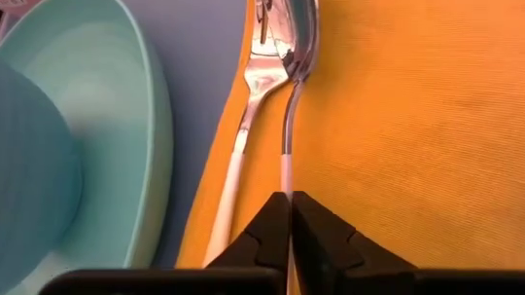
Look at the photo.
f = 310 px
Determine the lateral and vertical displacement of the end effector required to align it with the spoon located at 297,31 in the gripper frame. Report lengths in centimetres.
0.5 cm to the right and 5.5 cm up

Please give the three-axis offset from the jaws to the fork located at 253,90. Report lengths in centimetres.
1.2 cm to the left, 3.2 cm up and 3.6 cm forward

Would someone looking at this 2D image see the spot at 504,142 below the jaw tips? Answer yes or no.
no

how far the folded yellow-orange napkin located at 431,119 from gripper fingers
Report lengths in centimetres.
approximately 5.4 cm

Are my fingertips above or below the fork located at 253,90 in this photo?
below

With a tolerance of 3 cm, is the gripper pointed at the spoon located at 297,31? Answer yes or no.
no

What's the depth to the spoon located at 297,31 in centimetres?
approximately 11.7 cm

